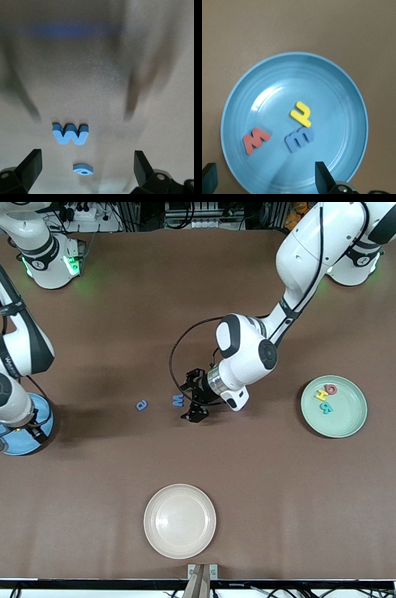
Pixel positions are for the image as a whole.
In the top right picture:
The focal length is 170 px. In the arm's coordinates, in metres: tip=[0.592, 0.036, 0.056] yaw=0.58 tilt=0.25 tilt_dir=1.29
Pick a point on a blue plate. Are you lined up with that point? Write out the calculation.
Blue plate: pixel (332, 98)
Where the gripper would land: (260, 150)
Offset right in the image ≈ 0.105 m
Offset up in the image ≈ 0.070 m
Image right, in the arm's axes = (cos(yaw), sin(yaw)) = (cos(0.58), sin(0.58)) = (0.836, 0.548)
Image up, in the arm's axes = (-sin(yaw), cos(yaw)) = (-0.548, 0.836)
Move = offset right · image right + offset up · image up = 0.105 · (0.836, 0.548) + 0.070 · (-0.548, 0.836) = (0.049, 0.116) m
Goal = tip + move = (0.592, 0.036) + (0.049, 0.116) = (0.641, 0.152) m
Distance to move = √(0.049² + 0.116²) = 0.126 m
Lined up (within 0.02 m)? 0.126 ≥ 0.02, so no
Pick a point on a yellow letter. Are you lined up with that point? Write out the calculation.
Yellow letter: pixel (300, 115)
Where the gripper would land: (260, 150)
Offset right in the image ≈ 0.054 m
Offset up in the image ≈ 0.046 m
Image right, in the arm's axes = (cos(yaw), sin(yaw)) = (cos(0.58), sin(0.58)) = (0.836, 0.548)
Image up, in the arm's axes = (-sin(yaw), cos(yaw)) = (-0.548, 0.836)
Move = offset right · image right + offset up · image up = 0.054 · (0.836, 0.548) + 0.046 · (-0.548, 0.836) = (0.020, 0.068) m
Goal = tip + move = (0.592, 0.036) + (0.020, 0.068) = (0.612, 0.104) m
Distance to move = √(0.020² + 0.068²) = 0.071 m
Lined up (within 0.02 m)? 0.071 ≥ 0.02, so no
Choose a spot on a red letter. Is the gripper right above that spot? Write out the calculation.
Red letter: pixel (255, 141)
Where the gripper would land: (260, 150)
Offset right in the image ≈ -0.006 m
Offset up in the image ≈ 0.015 m
Image right, in the arm's axes = (cos(yaw), sin(yaw)) = (cos(0.58), sin(0.58)) = (0.836, 0.548)
Image up, in the arm's axes = (-sin(yaw), cos(yaw)) = (-0.548, 0.836)
Move = offset right · image right + offset up · image up = -0.006 · (0.836, 0.548) + 0.015 · (-0.548, 0.836) = (-0.013, 0.009) m
Goal = tip + move = (0.592, 0.036) + (-0.013, 0.009) = (0.579, 0.045) m
Distance to move = √((-0.013)² + 0.009²) = 0.016 m
Lined up (within 0.02 m)? 0.016 < 0.02, so yes
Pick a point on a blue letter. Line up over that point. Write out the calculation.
Blue letter: pixel (299, 138)
Where the gripper would land: (260, 150)
Offset right in the image ≈ 0.054 m
Offset up in the image ≈ 0.015 m
Image right, in the arm's axes = (cos(yaw), sin(yaw)) = (cos(0.58), sin(0.58)) = (0.836, 0.548)
Image up, in the arm's axes = (-sin(yaw), cos(yaw)) = (-0.548, 0.836)
Move = offset right · image right + offset up · image up = 0.054 · (0.836, 0.548) + 0.015 · (-0.548, 0.836) = (0.037, 0.042) m
Goal = tip + move = (0.592, 0.036) + (0.037, 0.042) = (0.629, 0.078) m
Distance to move = √(0.037² + 0.042²) = 0.056 m
Lined up before the move (within 0.02 m)? 0.056 ≥ 0.02, so no
